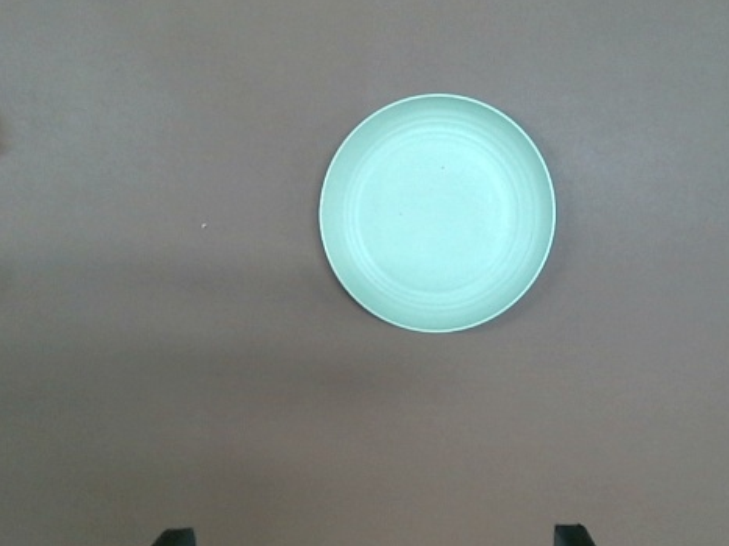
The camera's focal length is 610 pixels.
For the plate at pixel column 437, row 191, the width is 23 centimetres.
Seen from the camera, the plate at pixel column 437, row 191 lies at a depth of 59 centimetres.
